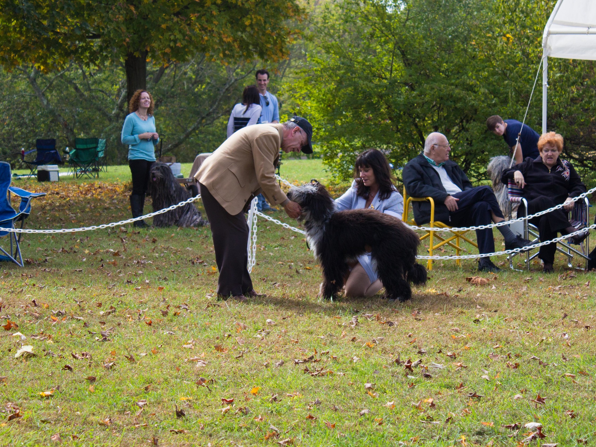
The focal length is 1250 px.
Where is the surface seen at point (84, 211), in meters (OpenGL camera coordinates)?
(-4.11, 0.24, -23.98)

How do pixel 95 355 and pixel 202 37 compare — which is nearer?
pixel 95 355

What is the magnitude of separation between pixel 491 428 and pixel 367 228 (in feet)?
14.5

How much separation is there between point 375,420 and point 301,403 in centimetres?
55

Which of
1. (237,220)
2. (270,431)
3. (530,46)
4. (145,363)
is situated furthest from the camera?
(530,46)

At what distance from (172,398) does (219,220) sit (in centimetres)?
399

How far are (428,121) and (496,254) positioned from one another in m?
13.8

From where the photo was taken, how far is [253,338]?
8760 millimetres

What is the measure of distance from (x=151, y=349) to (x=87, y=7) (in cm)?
1564

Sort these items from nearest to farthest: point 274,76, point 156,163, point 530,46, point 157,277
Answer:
point 157,277 < point 156,163 < point 530,46 < point 274,76

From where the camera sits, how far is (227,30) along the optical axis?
81.4ft

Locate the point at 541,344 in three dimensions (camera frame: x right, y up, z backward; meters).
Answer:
(1.65, -0.81, -8.40)

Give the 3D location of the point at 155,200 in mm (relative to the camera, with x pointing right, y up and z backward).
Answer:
(-2262, 369, -19736)

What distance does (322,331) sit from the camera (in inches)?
359

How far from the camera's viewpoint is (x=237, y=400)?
6.70 m

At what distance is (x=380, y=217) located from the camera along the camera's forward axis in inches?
410

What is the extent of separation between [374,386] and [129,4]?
1787cm

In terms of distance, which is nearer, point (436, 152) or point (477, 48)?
point (436, 152)

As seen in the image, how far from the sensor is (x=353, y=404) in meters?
6.62

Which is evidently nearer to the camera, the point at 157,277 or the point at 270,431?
the point at 270,431

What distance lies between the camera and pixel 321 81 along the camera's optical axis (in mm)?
27138

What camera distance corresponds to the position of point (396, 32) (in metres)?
25.8

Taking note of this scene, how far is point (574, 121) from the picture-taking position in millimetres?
24836
